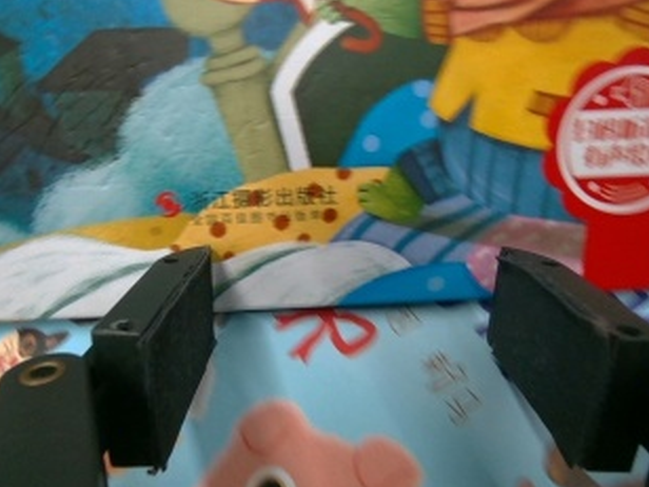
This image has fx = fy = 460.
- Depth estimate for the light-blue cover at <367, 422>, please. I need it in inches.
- 3.8 in or so.
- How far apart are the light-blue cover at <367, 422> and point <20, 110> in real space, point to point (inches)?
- Just about 4.3 in.
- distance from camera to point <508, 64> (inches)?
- About 4.2 in from the camera.
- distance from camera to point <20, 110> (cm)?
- Approximately 10.8 cm.
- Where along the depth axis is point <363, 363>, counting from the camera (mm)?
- Roughly 102 mm from the viewpoint.
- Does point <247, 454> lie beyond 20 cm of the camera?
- no
